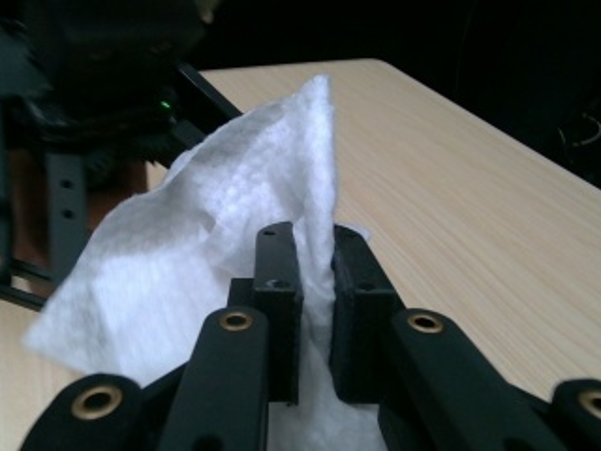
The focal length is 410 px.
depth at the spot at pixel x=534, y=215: 0.411 m.
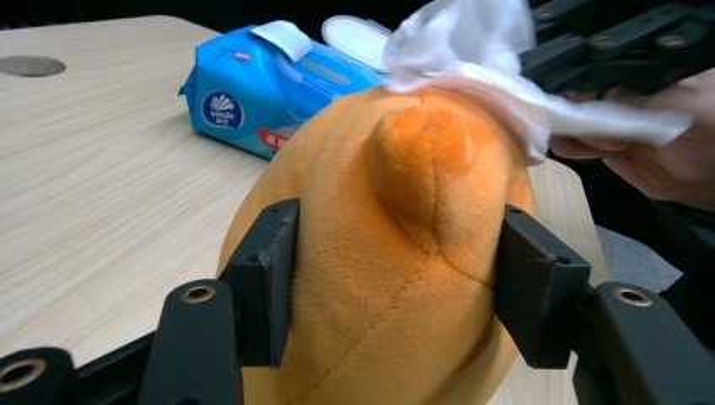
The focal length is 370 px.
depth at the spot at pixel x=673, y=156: 0.195 m.
